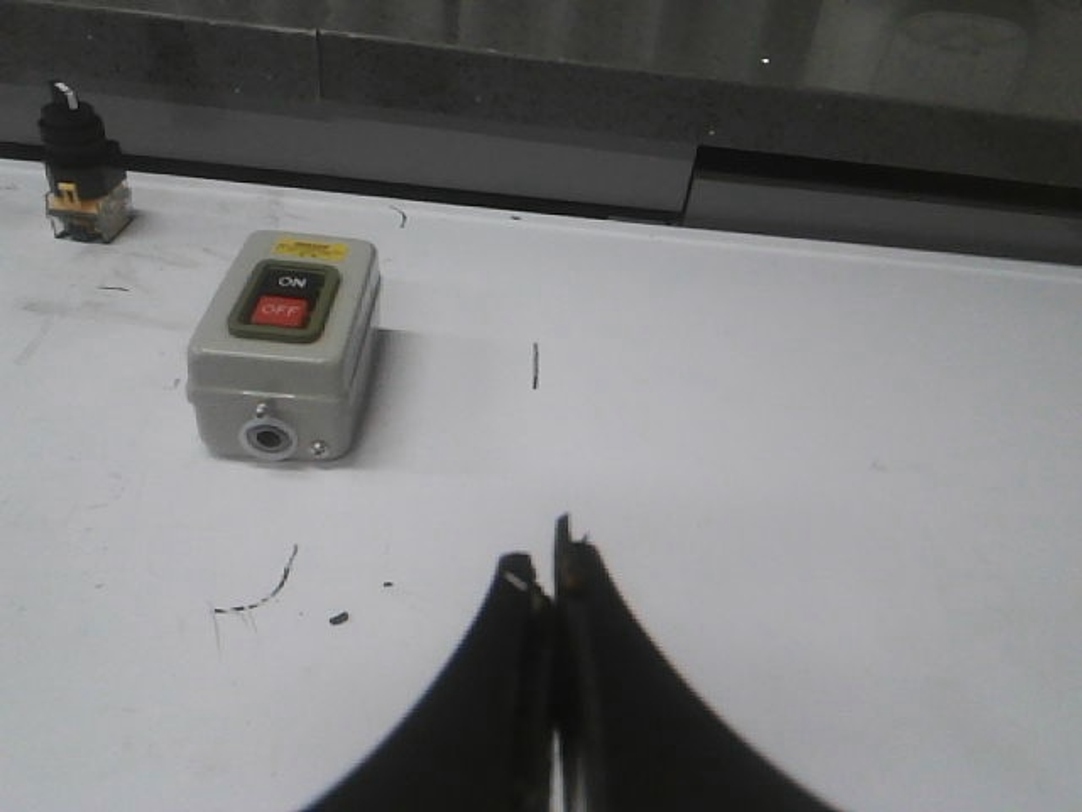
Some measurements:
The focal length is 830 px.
1. How wide is the switch box, so I know how far to open the claw (cm)? Tell me briefly.
Looks like 6.8 cm.
